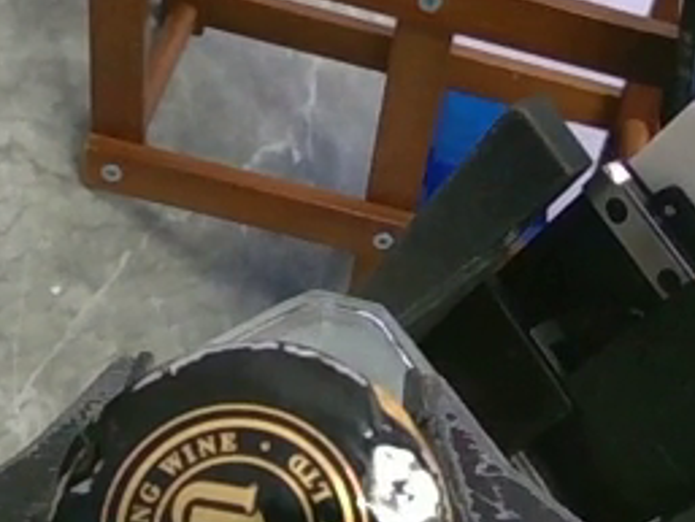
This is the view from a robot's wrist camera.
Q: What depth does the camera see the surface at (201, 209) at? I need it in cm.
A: about 43.6 cm
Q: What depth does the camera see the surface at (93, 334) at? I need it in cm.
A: about 41.6 cm
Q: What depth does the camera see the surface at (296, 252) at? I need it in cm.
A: about 54.3 cm
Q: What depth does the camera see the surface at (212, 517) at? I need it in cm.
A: about 9.4 cm
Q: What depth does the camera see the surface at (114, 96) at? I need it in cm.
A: about 42.2 cm
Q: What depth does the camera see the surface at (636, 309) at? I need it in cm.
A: about 26.6 cm
